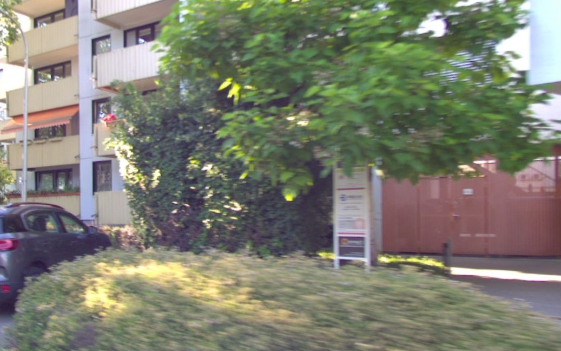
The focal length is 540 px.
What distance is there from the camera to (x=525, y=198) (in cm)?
1481

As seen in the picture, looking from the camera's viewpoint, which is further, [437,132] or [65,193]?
[65,193]

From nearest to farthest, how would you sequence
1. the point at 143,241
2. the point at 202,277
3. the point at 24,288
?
the point at 202,277 → the point at 24,288 → the point at 143,241

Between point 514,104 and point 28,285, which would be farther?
point 514,104

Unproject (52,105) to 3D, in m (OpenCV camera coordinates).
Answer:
(-11.07, -3.33, 25.11)

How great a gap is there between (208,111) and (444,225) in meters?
7.14

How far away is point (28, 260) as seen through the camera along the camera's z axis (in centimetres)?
755

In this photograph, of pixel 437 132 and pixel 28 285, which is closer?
pixel 28 285

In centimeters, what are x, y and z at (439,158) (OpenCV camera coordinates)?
(231, -23, 861)

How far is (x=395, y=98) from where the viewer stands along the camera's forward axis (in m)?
7.38

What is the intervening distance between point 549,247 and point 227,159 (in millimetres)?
8517

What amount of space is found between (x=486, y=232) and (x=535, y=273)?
8.67 feet

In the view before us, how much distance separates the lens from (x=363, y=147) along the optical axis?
7.79 m

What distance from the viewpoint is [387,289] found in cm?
501

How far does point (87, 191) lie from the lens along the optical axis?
23733mm

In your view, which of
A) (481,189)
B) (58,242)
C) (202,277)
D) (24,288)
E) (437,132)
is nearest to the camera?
(202,277)

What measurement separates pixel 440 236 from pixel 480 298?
10616 mm

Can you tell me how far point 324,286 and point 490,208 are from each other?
1142 cm

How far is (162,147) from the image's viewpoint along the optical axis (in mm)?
13392

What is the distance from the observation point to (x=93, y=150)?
23.8 meters

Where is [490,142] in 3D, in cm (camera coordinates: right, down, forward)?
(342, -51, 970)

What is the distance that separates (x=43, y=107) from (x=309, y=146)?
21.0 metres

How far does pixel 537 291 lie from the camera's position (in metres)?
10.3
